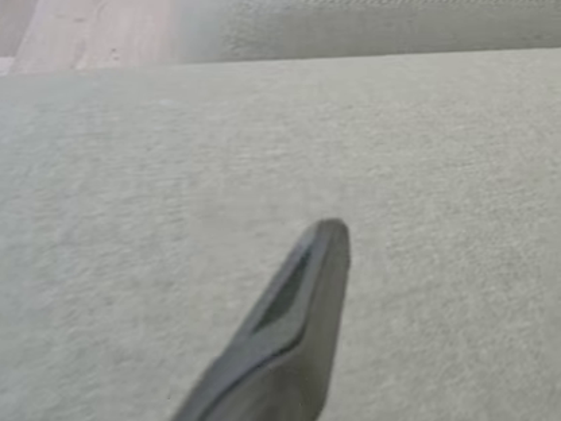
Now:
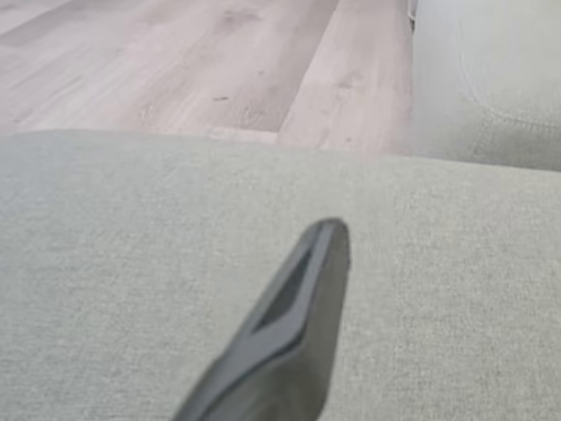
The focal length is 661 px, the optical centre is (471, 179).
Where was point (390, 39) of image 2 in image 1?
out of view
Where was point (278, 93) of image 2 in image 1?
[14, 5]
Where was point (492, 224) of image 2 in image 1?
[195, 171]
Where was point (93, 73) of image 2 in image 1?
out of view
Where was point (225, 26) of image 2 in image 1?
out of view
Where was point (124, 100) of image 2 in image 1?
out of view
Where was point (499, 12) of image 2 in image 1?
out of view
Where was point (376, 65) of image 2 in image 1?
out of view
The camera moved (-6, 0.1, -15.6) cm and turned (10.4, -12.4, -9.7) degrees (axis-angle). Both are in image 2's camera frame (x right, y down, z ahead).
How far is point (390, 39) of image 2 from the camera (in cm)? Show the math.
Match in image 1: out of view, so can't triangulate
Depth ≈ 203.7 cm
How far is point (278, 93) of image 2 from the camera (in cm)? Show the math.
Match in image 1: (14, 5)
Lens distortion: too large to triangulate
Depth ≈ 151.1 cm
